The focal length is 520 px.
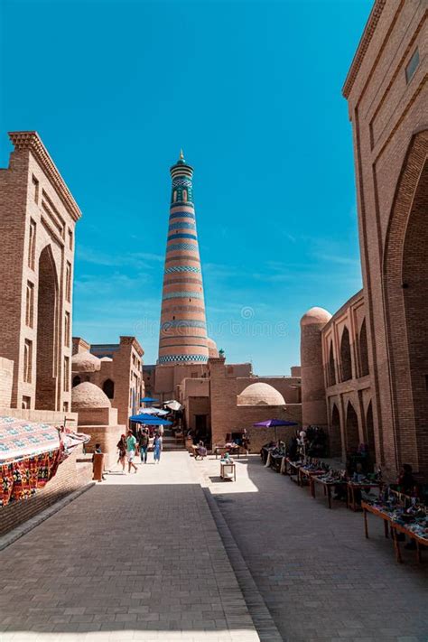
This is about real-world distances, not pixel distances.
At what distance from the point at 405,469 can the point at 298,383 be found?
19.8 metres

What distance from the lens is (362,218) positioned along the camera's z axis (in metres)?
12.2

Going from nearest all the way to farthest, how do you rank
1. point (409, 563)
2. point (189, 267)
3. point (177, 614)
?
1. point (177, 614)
2. point (409, 563)
3. point (189, 267)

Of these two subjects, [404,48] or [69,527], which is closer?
[69,527]

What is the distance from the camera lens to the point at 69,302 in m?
17.3

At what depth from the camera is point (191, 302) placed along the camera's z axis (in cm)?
3928

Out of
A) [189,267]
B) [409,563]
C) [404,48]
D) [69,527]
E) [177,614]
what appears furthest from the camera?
[189,267]

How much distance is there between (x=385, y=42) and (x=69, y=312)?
39.2 feet

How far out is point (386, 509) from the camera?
273 inches

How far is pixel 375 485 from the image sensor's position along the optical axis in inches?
365

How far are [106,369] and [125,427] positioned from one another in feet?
14.1

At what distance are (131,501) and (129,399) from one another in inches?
627

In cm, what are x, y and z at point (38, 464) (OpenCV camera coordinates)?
(-263, 215, 777)

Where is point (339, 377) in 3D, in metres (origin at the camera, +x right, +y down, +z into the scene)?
(4.35, 1.98, 18.05)

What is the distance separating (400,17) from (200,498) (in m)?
9.83

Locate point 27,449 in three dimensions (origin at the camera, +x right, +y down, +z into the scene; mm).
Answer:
(-2282, 1570, 6355)

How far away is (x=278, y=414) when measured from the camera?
22.8 metres

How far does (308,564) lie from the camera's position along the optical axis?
6.38 m

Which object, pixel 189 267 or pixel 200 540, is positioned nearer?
pixel 200 540

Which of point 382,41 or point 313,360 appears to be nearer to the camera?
point 382,41

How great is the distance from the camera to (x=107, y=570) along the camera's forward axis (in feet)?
18.3

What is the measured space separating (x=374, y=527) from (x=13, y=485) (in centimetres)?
553

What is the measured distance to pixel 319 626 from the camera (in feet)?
15.0
